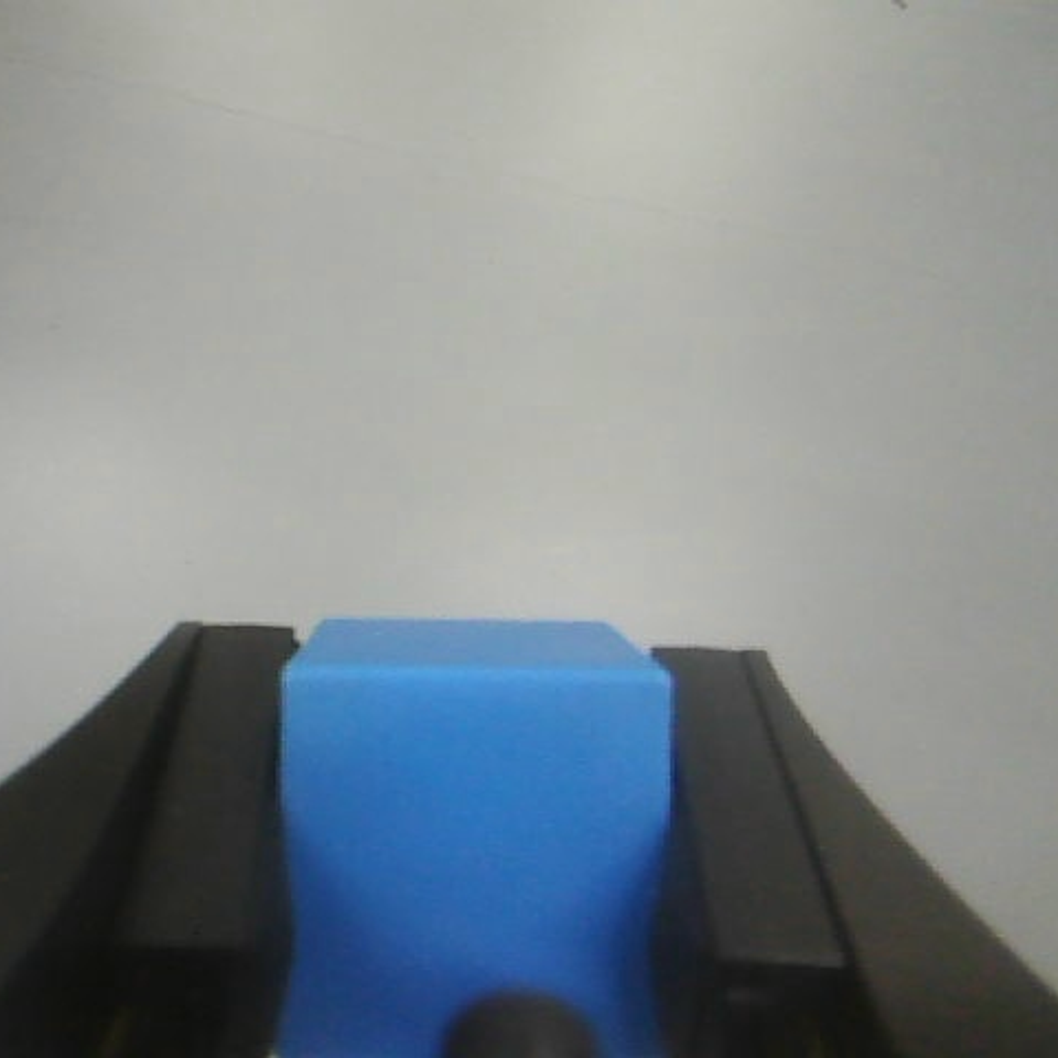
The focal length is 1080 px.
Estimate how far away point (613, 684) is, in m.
0.089
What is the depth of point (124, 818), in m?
0.080
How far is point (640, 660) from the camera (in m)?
0.093
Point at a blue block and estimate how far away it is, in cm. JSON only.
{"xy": [479, 851], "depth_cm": 9.0}
